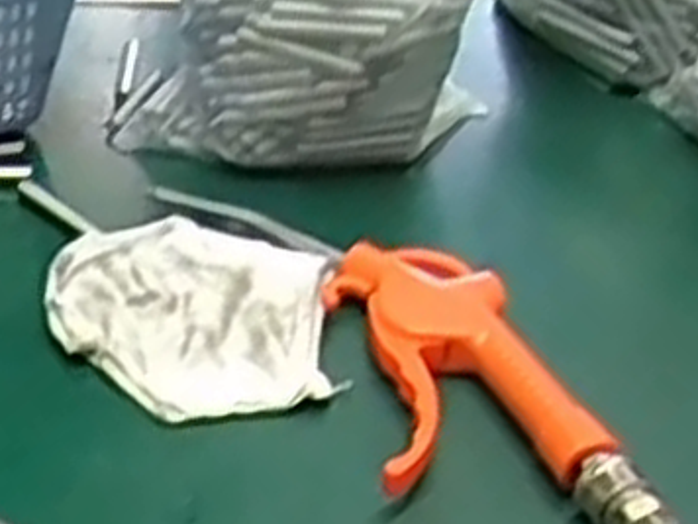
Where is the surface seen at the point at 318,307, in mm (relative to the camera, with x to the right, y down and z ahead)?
(-12, 18, 600)

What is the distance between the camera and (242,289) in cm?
60.4

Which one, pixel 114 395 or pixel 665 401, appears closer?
pixel 114 395

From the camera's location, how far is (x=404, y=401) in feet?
1.832

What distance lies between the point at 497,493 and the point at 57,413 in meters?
0.158

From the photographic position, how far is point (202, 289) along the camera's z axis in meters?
0.588

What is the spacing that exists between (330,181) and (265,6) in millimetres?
100

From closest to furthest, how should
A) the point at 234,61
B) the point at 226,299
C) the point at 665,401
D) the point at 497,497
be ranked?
the point at 497,497, the point at 226,299, the point at 234,61, the point at 665,401

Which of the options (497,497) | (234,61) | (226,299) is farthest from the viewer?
(234,61)

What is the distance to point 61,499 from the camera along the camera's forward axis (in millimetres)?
501

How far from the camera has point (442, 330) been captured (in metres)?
0.585

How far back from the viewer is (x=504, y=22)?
2.912 ft

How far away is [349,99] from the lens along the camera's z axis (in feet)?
2.164

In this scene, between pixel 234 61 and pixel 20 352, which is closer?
pixel 20 352

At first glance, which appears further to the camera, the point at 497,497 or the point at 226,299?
the point at 226,299

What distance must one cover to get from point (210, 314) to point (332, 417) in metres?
0.064

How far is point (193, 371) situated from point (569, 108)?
1.115 feet

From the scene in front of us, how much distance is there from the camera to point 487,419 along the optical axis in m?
0.559

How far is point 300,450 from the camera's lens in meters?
0.537

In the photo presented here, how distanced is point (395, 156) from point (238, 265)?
12.7 centimetres

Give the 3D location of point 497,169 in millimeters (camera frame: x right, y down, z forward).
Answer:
(77, -49, 793)

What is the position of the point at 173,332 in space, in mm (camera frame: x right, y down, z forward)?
(-67, 27, 569)

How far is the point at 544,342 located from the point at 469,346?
0.829 feet
